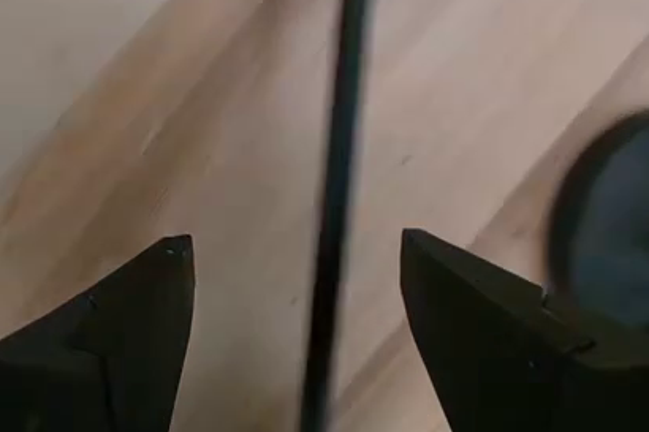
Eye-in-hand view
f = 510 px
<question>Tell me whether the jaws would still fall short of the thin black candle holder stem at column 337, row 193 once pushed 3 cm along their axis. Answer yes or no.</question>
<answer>no</answer>
